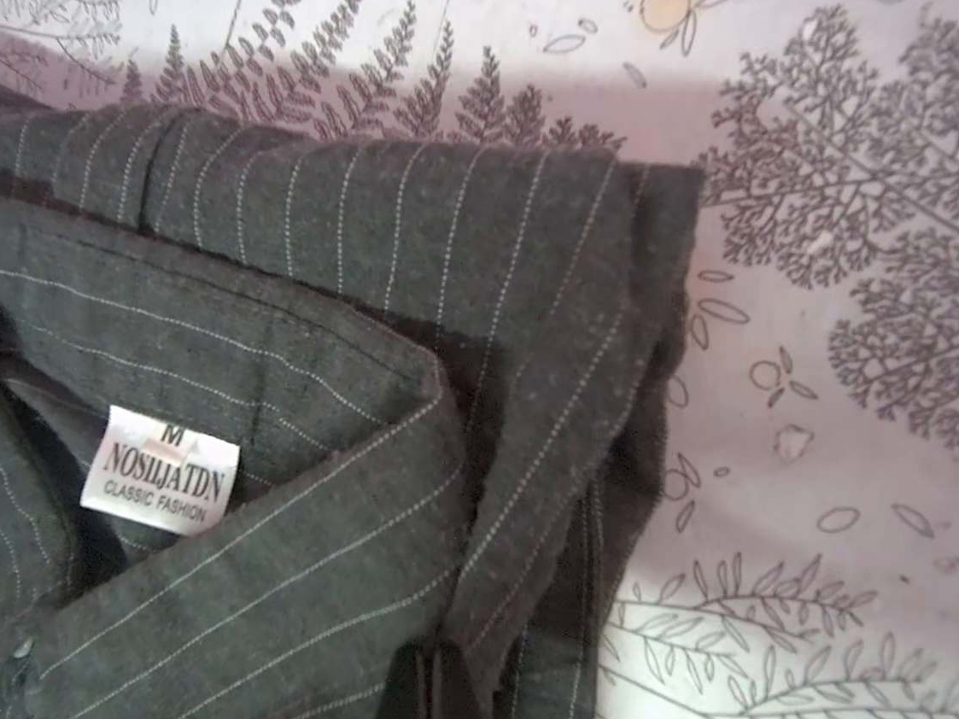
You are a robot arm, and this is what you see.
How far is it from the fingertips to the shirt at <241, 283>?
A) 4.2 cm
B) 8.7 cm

B

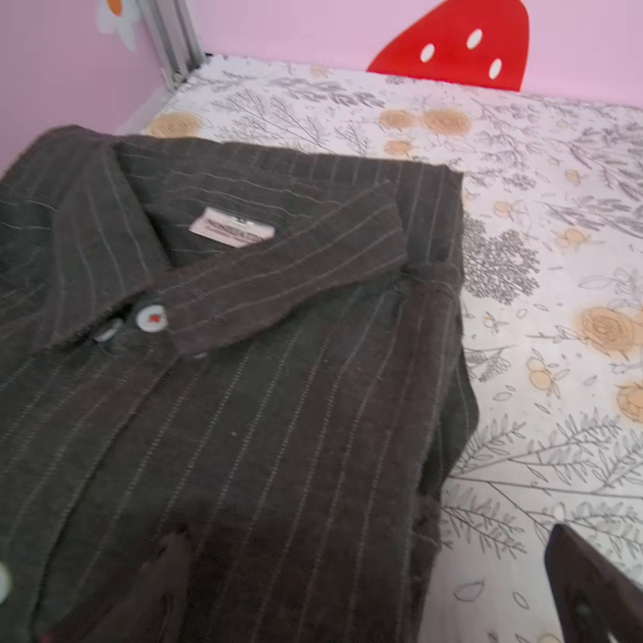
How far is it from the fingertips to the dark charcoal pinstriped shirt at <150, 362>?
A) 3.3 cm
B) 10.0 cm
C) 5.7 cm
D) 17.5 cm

B

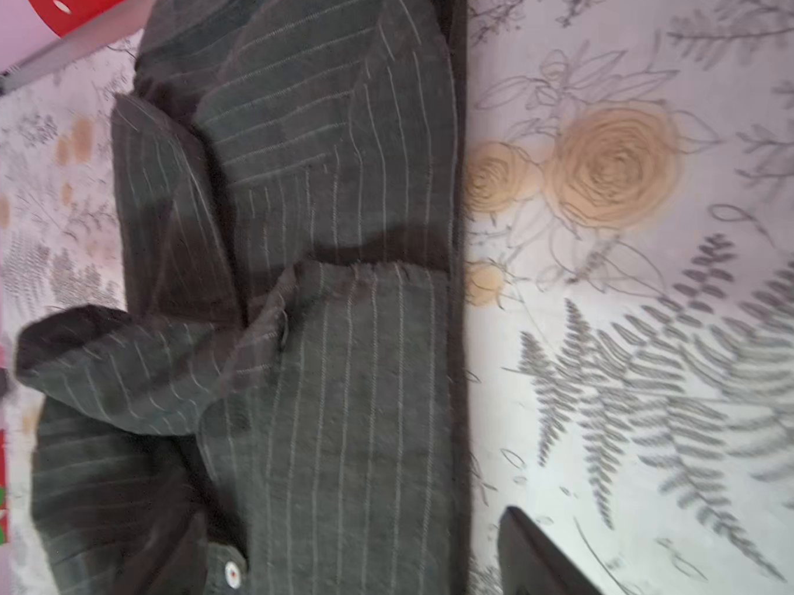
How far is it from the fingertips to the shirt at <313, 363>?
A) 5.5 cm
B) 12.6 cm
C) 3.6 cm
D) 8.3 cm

D

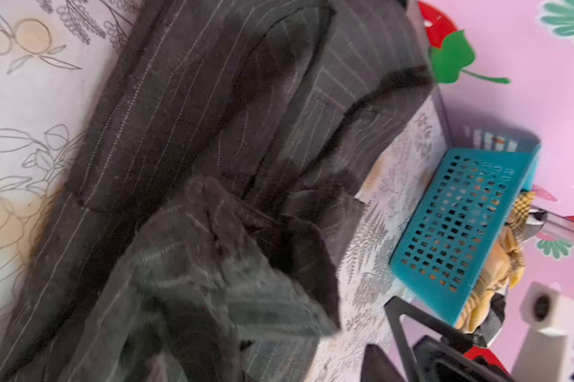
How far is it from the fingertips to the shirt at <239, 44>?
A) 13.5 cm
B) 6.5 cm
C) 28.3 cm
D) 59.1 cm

A

